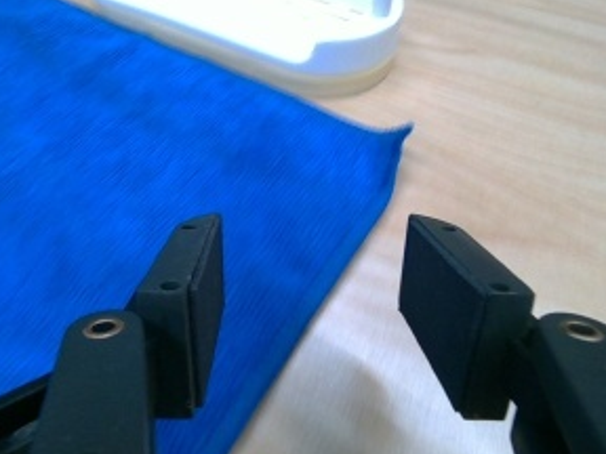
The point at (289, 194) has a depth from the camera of 15.6cm.
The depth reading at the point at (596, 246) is 15.2cm.
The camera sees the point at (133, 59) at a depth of 20.4cm.
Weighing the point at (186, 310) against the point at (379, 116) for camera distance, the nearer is the point at (186, 310).
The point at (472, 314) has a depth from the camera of 7.5cm.
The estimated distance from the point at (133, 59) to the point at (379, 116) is 11.3cm.
